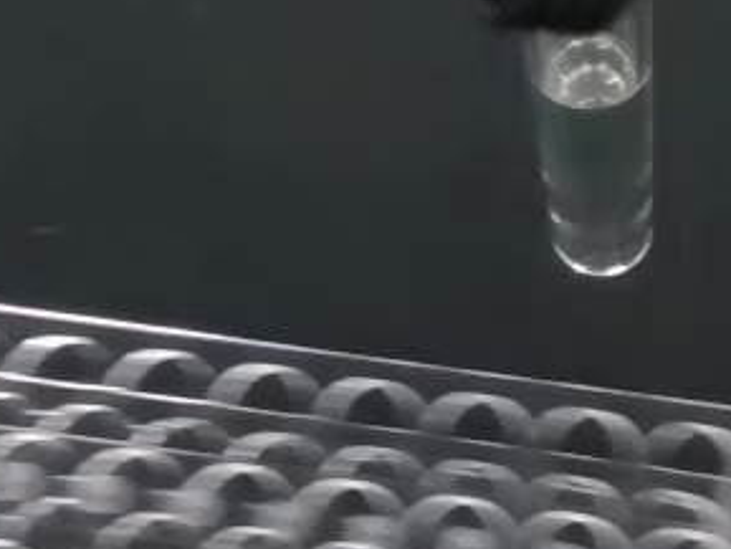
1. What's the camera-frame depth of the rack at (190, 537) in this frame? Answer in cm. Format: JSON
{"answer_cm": 39.8}
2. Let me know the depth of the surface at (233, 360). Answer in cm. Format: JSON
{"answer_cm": 42.6}
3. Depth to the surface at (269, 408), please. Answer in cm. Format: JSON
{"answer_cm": 41.7}
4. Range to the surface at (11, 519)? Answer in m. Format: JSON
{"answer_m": 0.401}
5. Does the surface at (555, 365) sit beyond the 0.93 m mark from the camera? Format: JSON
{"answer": false}
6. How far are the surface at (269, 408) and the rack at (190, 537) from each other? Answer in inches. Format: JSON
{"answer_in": 1.6}
